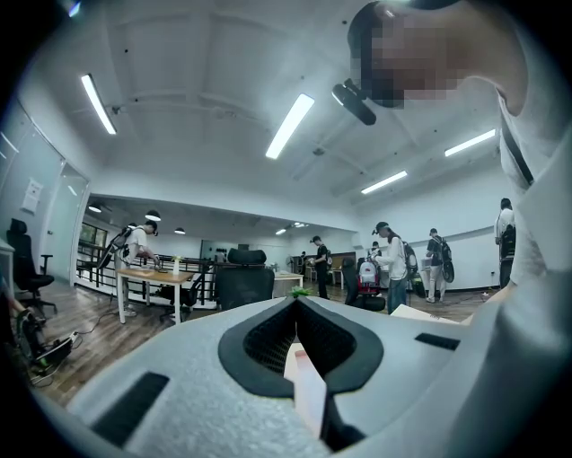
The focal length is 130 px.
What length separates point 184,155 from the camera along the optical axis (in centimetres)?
259.0

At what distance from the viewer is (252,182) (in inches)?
127.21

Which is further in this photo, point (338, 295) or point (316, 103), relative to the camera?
point (338, 295)

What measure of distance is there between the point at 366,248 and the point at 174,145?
648.1 centimetres

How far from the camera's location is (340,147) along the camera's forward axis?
104.52 inches

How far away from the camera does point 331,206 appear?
4.237 metres

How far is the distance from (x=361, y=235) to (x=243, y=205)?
4098 mm

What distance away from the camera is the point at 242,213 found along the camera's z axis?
304.4 centimetres

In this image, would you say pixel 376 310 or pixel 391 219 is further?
pixel 391 219

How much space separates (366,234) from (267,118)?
456.3 cm

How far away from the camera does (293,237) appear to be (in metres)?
5.970

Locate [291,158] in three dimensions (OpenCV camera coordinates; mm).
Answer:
(129, -1801, 3235)

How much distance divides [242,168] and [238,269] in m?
2.866

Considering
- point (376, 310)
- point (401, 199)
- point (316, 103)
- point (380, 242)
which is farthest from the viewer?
point (380, 242)

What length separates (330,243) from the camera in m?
5.846

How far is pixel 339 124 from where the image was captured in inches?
79.00

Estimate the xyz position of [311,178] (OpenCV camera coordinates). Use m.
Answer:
(0.747, -1.525, 3.885)

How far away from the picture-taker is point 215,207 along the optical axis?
2747 mm

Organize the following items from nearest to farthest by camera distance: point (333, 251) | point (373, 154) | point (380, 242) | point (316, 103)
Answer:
point (316, 103)
point (373, 154)
point (380, 242)
point (333, 251)

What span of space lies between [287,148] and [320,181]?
5.050ft

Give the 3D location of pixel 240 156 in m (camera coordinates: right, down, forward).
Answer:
(-1.195, -1.873, 3.202)

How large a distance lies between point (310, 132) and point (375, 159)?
1756 millimetres

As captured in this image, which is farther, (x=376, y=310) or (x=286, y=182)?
(x=286, y=182)
